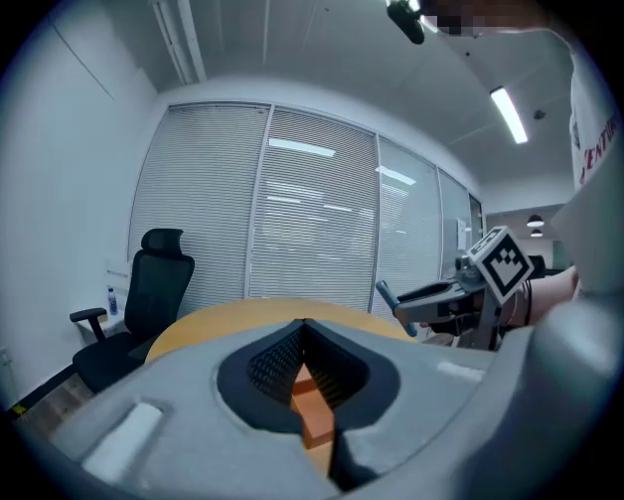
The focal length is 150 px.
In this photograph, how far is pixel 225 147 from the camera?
38.48 inches

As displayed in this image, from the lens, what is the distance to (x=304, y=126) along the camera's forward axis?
1137mm

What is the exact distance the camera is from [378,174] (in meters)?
1.347

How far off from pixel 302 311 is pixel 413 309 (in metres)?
0.730

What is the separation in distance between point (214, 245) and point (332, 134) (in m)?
1.434

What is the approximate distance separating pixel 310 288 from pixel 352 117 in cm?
178.9

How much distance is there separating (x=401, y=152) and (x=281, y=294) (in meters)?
2.045

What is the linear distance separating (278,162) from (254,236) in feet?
2.063

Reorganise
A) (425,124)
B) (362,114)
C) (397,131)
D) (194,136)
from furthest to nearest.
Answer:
(425,124), (397,131), (362,114), (194,136)

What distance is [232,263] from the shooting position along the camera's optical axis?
1036 millimetres

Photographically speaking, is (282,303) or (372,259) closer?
(282,303)

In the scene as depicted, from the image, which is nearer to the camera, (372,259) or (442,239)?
(372,259)

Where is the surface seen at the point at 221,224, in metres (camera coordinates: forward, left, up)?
(1.005, 0.679, 0.191)

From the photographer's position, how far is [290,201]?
112.9cm

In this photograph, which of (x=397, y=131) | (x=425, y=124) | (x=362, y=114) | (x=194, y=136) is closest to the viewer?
(x=194, y=136)

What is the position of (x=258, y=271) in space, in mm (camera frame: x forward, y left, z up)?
(1081, 398, -166)

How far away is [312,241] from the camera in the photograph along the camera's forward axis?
3.891ft

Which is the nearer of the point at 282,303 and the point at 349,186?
the point at 282,303

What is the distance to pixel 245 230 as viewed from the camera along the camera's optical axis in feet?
3.458

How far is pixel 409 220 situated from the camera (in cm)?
147.8

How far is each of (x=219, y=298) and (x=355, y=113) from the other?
7.357ft

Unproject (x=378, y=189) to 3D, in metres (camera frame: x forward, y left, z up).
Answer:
(1.350, -0.655, 0.596)

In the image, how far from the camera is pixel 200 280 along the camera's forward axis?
3.191 ft
